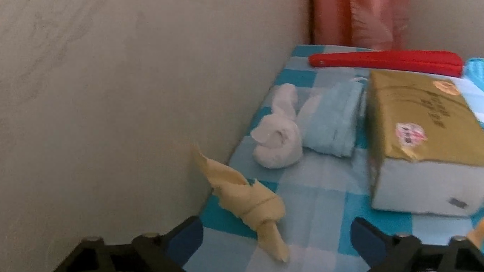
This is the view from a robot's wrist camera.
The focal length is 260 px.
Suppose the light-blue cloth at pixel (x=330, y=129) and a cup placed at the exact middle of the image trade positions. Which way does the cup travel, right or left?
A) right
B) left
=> A
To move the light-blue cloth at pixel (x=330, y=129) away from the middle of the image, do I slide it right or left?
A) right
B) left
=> A
